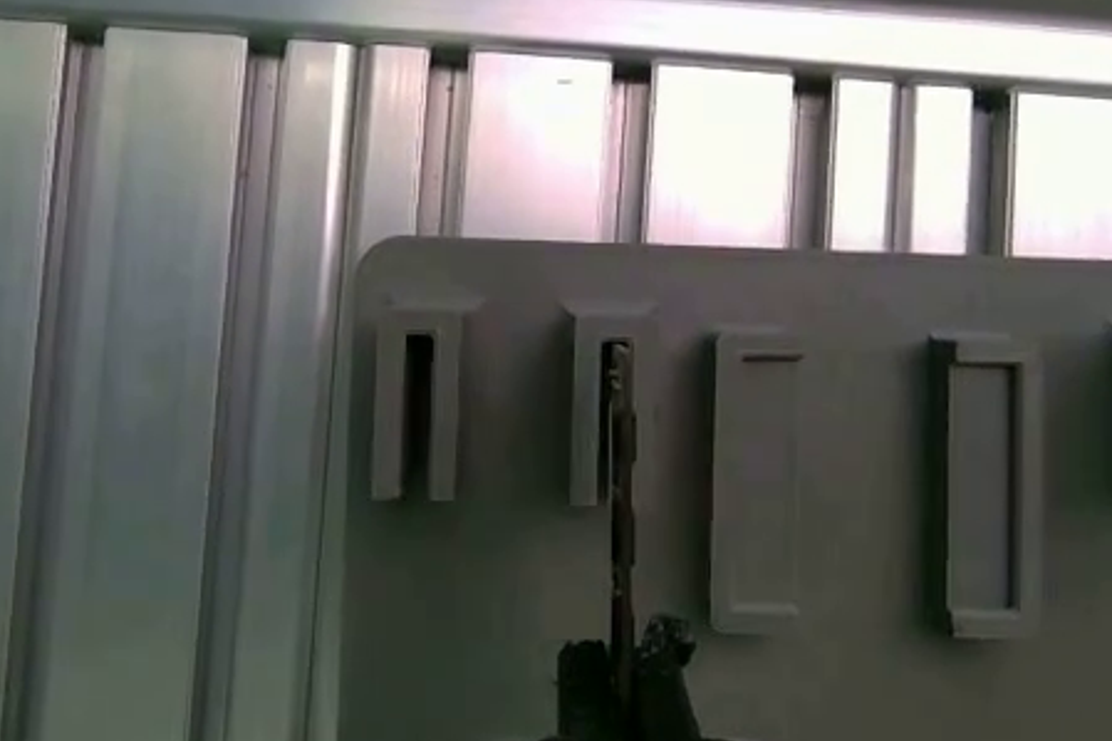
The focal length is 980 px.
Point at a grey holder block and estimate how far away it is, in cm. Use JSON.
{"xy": [986, 377], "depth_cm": 19.5}
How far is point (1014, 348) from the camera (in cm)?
19.4
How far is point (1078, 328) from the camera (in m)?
0.21
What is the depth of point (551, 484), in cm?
20.1
